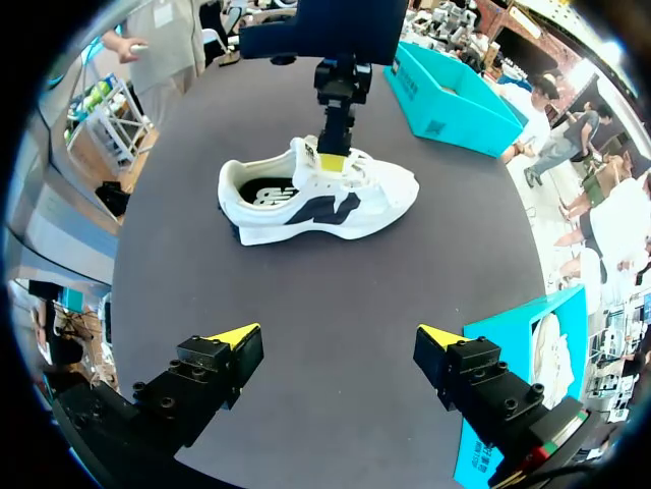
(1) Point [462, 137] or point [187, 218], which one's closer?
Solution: Point [187, 218]
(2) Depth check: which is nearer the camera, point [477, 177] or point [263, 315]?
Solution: Point [263, 315]
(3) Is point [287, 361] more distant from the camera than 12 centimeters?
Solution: Yes
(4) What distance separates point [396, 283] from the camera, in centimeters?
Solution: 30.8 centimeters
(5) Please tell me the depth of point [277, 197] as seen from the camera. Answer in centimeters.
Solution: 28.3 centimeters
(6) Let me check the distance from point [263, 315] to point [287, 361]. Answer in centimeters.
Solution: 7.0 centimeters
